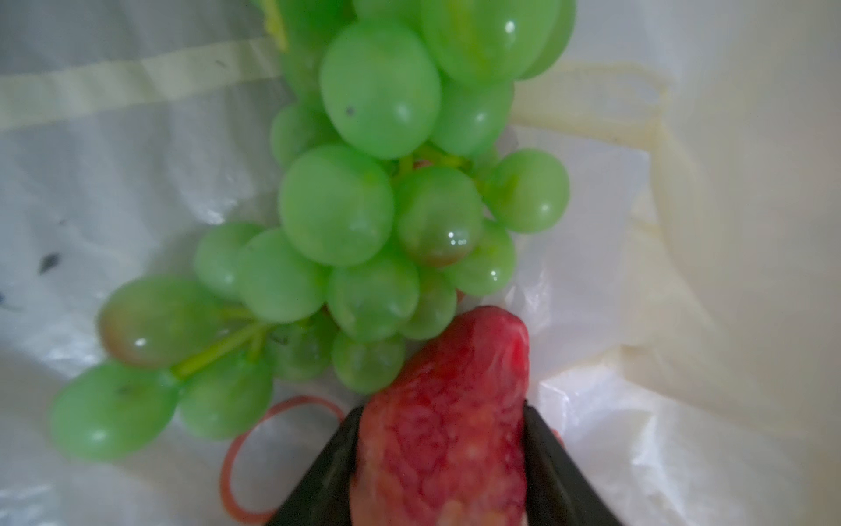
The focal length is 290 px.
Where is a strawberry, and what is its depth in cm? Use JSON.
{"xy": [439, 453], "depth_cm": 6.7}
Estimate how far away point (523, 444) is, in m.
0.08
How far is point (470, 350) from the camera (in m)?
0.08
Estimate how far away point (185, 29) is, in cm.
6.7
